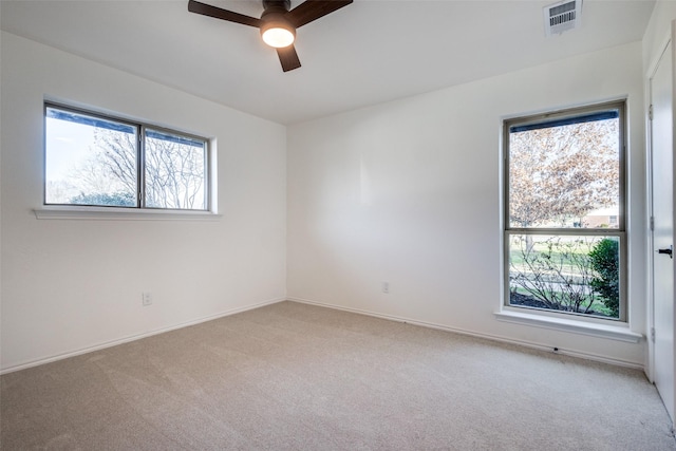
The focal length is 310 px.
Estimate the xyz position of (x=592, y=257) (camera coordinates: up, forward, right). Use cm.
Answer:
(-27, 268, 217)

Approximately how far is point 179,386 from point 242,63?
2601mm

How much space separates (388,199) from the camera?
363 centimetres

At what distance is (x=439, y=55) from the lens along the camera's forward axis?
103 inches

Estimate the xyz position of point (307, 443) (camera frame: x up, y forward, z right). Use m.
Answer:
(-1.09, 1.56, -0.15)

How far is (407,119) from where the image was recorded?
3.48 metres

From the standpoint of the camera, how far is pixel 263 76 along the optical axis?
2.99 meters

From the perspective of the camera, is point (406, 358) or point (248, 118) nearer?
point (406, 358)

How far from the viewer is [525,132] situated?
2.96 metres

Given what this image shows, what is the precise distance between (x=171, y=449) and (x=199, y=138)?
309 centimetres

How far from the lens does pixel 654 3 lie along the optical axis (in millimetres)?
2002

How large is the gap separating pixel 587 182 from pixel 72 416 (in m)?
4.02

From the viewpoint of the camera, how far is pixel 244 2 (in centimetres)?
201

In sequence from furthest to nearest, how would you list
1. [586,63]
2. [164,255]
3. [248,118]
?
[248,118], [164,255], [586,63]

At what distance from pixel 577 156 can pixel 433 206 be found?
50.5 inches

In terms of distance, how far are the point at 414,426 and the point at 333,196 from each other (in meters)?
2.87

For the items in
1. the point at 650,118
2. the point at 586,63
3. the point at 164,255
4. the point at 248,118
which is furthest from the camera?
the point at 248,118

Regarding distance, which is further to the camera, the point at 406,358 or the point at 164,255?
the point at 164,255

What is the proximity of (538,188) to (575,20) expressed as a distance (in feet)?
4.30

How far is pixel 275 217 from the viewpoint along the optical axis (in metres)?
4.43

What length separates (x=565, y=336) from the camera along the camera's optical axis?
2.64 metres

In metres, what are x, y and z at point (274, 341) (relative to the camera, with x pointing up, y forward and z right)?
(-1.08, 2.92, -0.60)
